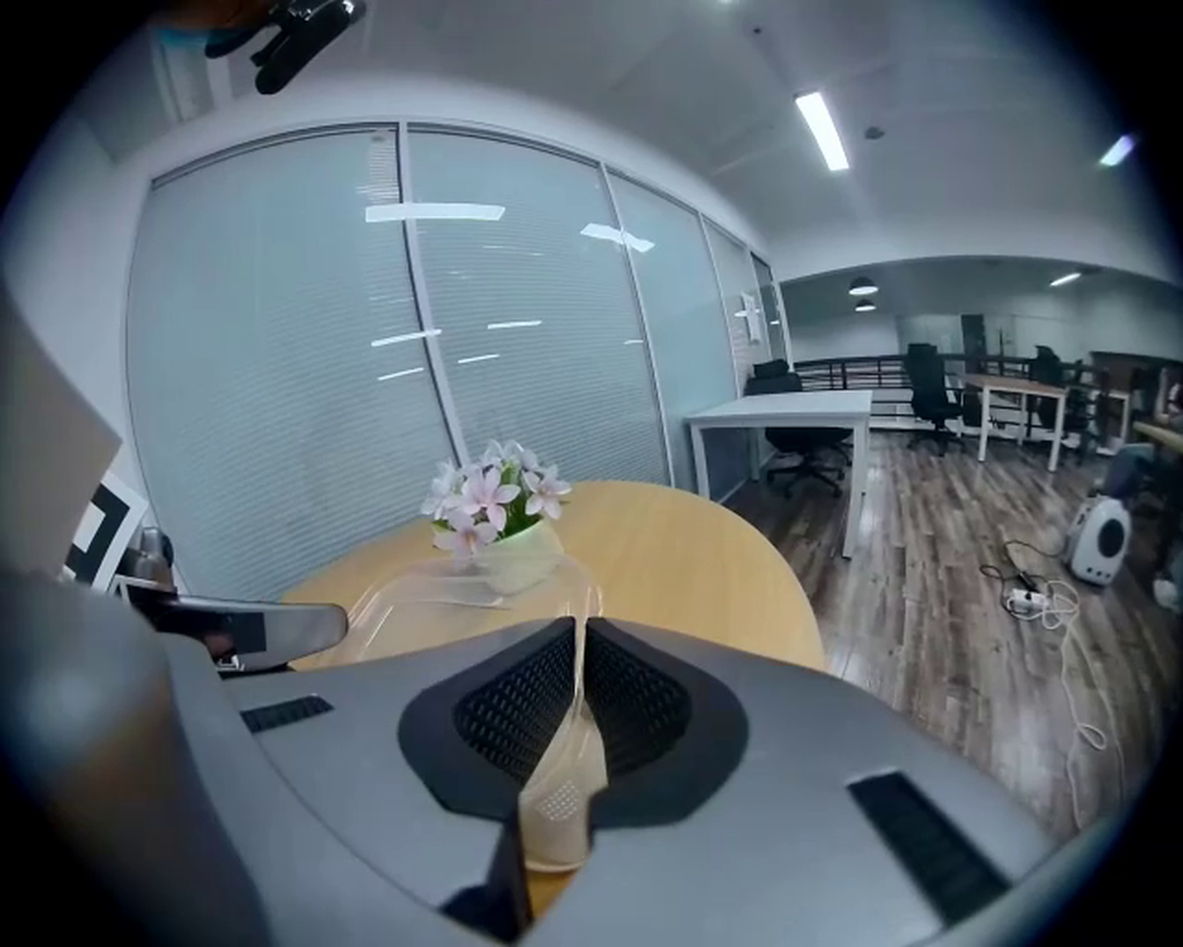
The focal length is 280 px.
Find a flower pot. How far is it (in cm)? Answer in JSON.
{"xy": [514, 563], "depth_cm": 34.9}
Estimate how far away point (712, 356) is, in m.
1.78
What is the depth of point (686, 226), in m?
1.54
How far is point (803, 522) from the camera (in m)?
1.45
